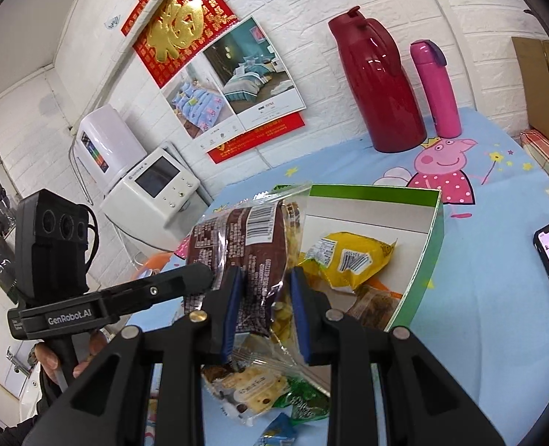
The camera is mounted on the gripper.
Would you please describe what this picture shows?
A black gripper is at a packaged item in front of an open green and white box of packets, on a table with a blue cartoon-patterned cover against a white brick wall.
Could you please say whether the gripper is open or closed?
The gripper is partly open, with its fingers apart around a package.
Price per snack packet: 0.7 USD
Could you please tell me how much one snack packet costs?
0.7 USD
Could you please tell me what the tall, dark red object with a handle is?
A jug
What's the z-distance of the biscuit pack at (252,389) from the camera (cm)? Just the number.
17.7
